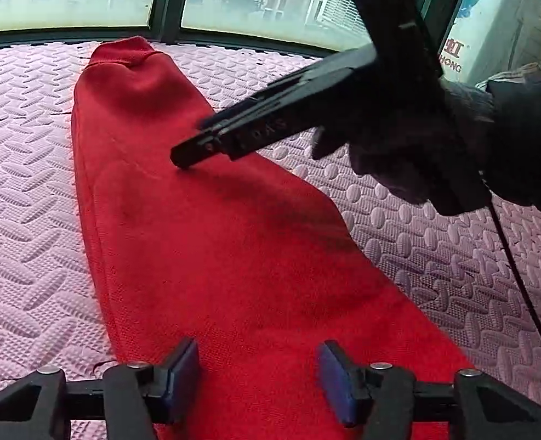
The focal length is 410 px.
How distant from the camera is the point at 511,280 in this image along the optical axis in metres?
0.322

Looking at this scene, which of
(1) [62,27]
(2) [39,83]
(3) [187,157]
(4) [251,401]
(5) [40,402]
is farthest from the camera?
(1) [62,27]

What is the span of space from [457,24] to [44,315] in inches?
50.47

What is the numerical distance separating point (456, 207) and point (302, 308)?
0.145m

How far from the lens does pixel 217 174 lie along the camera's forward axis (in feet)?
0.928

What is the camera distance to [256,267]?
22.0cm

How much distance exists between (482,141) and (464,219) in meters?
0.166

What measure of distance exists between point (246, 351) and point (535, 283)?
1.011 ft

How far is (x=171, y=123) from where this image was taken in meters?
0.328

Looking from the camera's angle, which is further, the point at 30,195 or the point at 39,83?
the point at 39,83

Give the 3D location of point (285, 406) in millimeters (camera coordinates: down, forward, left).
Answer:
(78, 158, -7)

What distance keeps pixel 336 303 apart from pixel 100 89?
278 mm

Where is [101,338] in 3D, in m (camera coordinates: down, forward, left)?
(0.057, 0.181, 0.083)

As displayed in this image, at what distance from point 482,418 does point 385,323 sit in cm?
13.5

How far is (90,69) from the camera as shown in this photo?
0.344 m

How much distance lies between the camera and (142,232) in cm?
21.5

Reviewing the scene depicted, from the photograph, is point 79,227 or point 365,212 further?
point 365,212

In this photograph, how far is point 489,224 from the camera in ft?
1.323

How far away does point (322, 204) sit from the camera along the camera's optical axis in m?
0.270

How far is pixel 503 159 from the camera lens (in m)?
0.248

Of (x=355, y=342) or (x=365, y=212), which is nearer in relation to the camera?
(x=355, y=342)

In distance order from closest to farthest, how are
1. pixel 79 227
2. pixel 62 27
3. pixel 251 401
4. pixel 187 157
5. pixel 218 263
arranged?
1. pixel 251 401
2. pixel 218 263
3. pixel 79 227
4. pixel 187 157
5. pixel 62 27

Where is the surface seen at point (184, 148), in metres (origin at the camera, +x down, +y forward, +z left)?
(-0.048, 0.266, 0.057)
